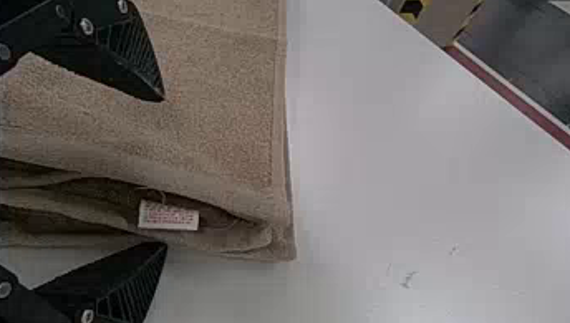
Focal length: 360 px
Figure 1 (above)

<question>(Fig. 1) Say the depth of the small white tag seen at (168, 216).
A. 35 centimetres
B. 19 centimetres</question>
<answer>B. 19 centimetres</answer>
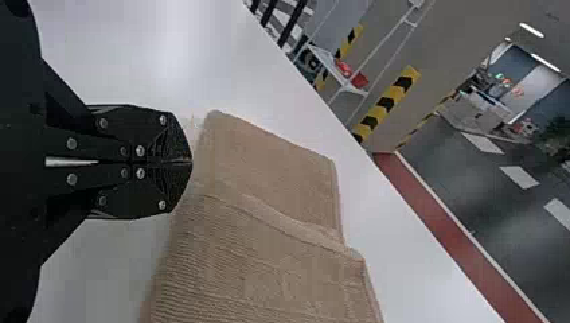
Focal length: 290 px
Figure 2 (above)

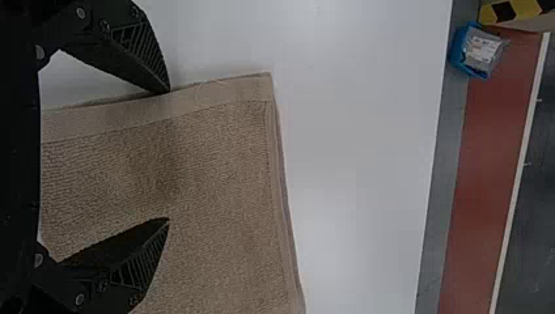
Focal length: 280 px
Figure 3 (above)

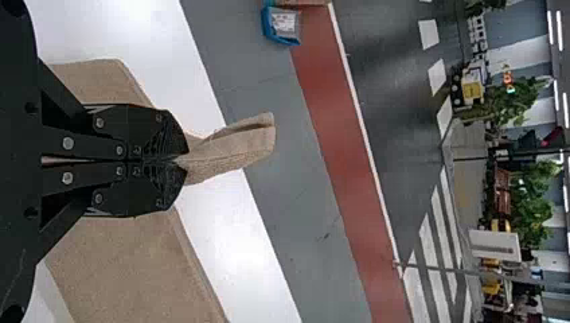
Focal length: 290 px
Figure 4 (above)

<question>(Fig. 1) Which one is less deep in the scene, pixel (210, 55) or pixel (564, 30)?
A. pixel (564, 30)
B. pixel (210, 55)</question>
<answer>B. pixel (210, 55)</answer>
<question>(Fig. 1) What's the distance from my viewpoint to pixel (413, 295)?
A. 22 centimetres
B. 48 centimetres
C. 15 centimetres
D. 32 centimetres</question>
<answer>A. 22 centimetres</answer>
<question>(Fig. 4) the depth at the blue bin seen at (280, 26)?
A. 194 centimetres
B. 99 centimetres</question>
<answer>A. 194 centimetres</answer>
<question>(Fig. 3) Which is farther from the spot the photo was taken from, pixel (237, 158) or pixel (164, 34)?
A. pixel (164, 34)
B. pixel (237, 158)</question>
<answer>B. pixel (237, 158)</answer>
